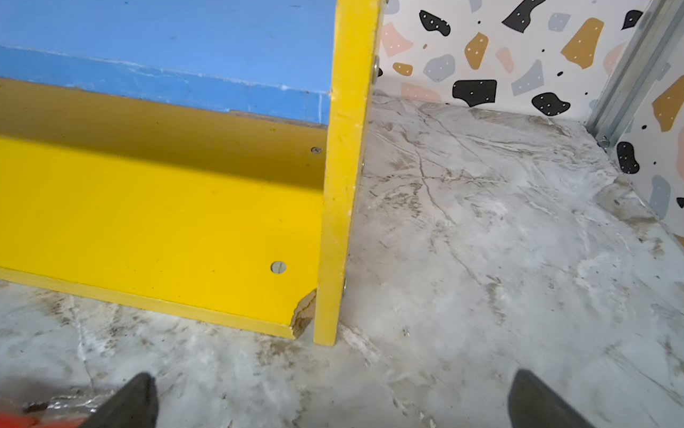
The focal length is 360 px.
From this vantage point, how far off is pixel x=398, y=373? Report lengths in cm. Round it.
20 cm
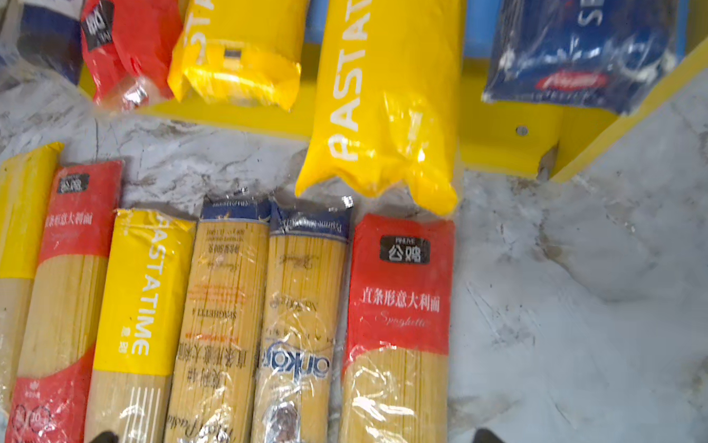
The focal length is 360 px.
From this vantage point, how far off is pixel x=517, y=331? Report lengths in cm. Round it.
31 cm
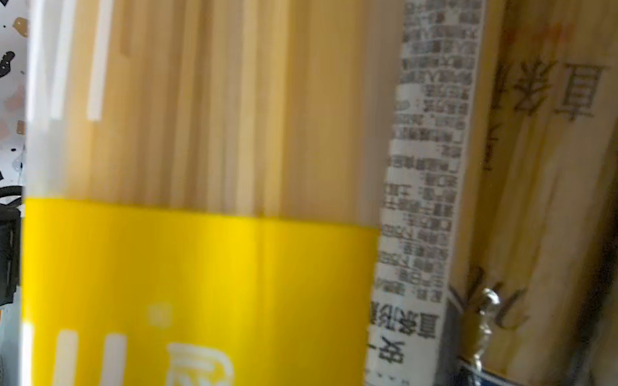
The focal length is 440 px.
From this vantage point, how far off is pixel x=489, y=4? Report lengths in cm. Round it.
14 cm
